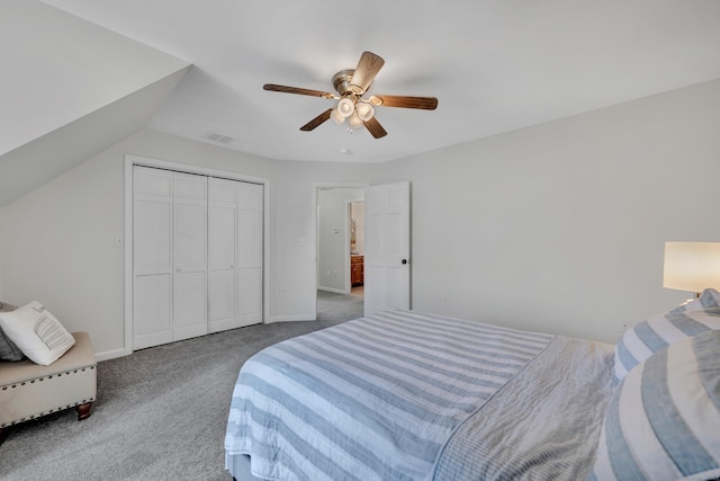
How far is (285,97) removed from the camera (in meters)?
2.58

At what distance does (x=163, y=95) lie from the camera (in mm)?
2441

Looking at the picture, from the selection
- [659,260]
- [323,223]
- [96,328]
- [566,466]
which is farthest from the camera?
[323,223]

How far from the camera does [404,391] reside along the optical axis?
1.17 meters

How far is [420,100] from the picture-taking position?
205 cm

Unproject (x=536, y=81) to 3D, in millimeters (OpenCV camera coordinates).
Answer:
(1374, -1238, 2340)

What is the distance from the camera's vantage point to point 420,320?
2199mm

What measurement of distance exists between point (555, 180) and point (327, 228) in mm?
4977

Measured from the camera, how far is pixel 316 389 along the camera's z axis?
4.00 ft

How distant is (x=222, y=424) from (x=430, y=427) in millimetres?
1669

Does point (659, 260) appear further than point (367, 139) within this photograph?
No

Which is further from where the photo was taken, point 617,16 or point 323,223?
point 323,223

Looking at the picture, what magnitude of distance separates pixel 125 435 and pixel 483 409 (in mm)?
2169

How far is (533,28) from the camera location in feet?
5.81

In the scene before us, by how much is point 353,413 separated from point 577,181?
307 centimetres

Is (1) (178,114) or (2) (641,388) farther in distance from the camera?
(1) (178,114)

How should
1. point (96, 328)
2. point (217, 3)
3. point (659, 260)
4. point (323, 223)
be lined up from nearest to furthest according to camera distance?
point (217, 3) < point (659, 260) < point (96, 328) < point (323, 223)

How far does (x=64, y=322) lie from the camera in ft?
9.25

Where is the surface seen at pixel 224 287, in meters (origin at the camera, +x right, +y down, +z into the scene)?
(-1.80, 0.63, 3.99)

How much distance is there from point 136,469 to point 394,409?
61.6 inches

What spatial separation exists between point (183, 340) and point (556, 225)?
4.36m

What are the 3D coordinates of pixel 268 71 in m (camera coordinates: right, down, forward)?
(-0.67, -1.24, 2.20)

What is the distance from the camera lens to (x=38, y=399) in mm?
1854
